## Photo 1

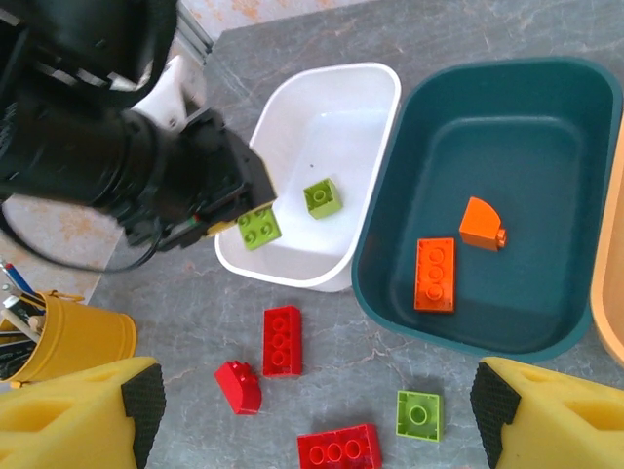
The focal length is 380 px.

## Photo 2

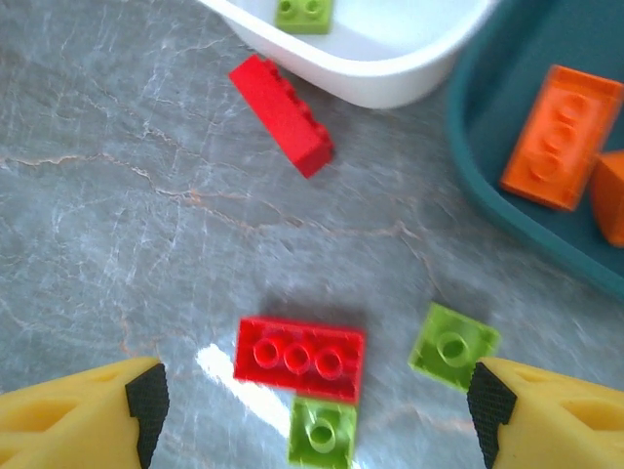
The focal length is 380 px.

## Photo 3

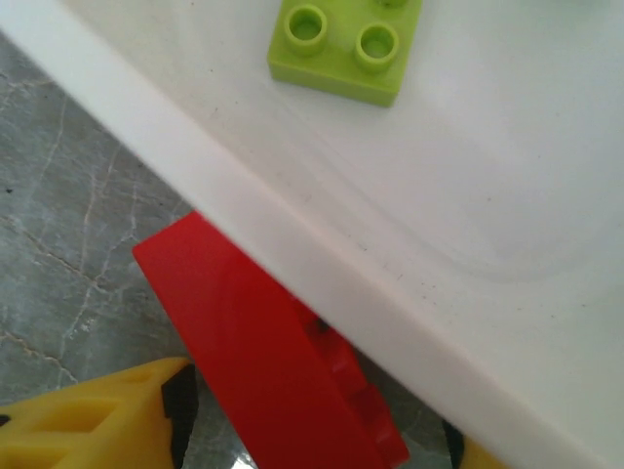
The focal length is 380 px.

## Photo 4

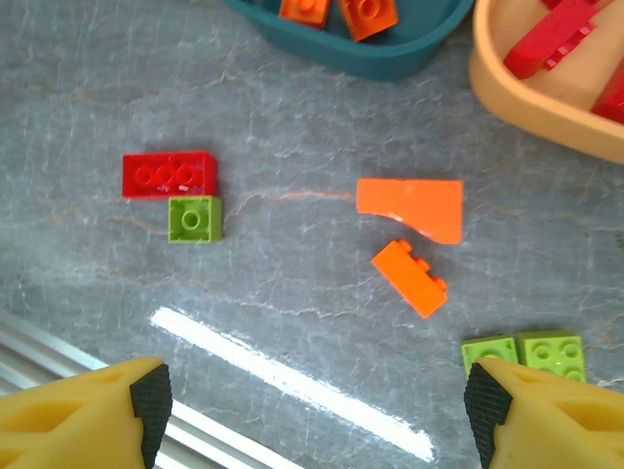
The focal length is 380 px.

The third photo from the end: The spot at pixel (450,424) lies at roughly 7.5 in from the camera.
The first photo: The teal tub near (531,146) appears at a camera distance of 13.7 in.
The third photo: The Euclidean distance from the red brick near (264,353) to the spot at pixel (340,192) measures 1.7 in.
